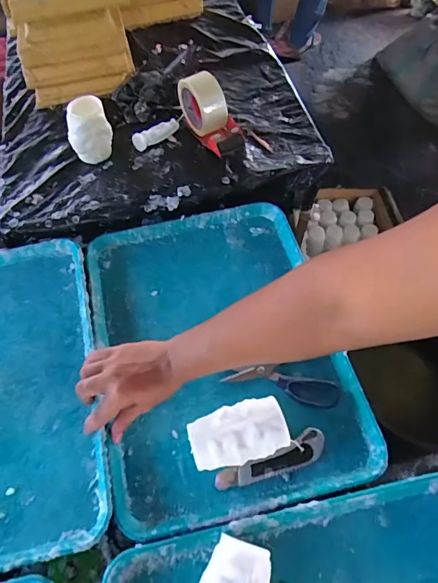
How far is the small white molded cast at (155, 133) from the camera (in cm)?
81.5
